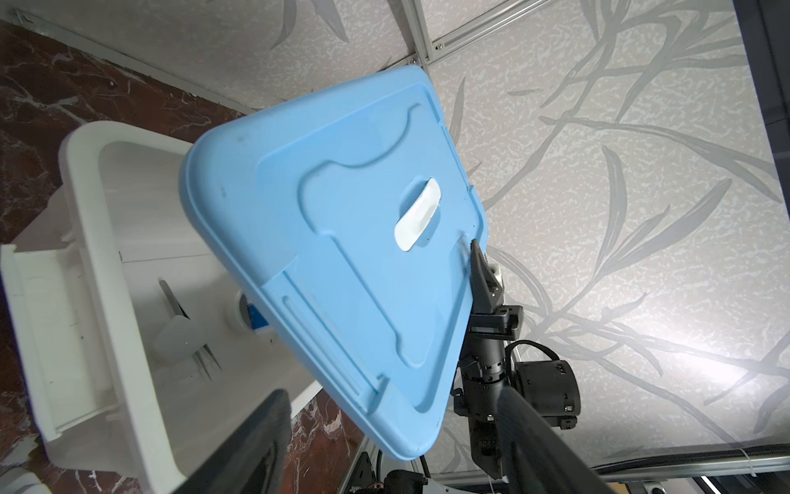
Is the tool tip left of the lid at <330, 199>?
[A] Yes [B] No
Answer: [B]
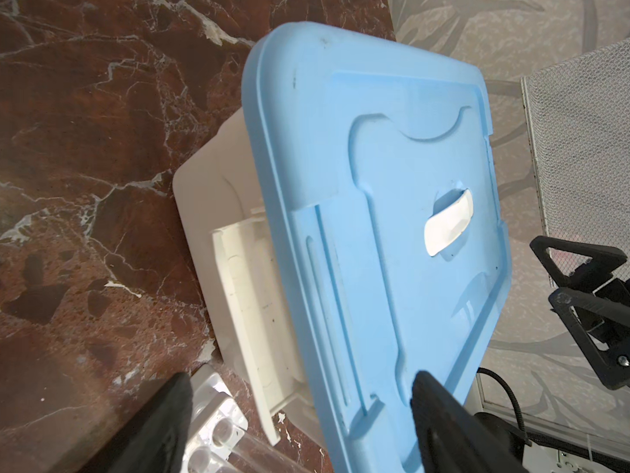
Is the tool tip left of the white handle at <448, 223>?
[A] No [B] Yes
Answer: [B]
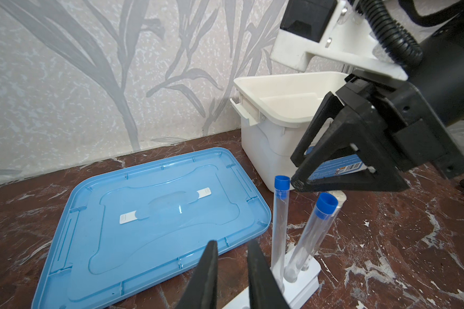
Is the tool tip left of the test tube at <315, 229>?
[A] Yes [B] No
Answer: [A]
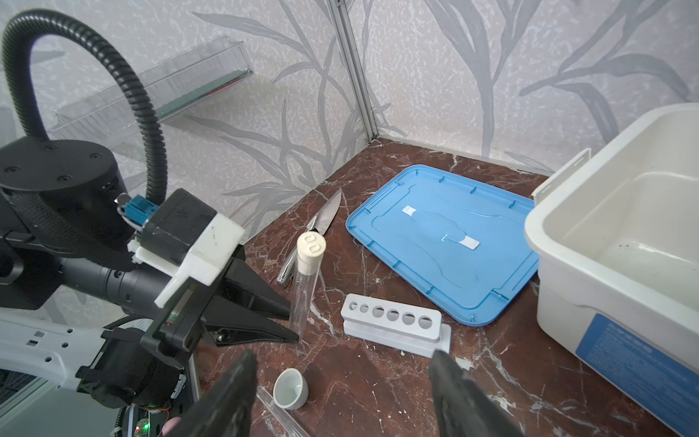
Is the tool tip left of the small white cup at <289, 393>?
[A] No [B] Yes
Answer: [A]
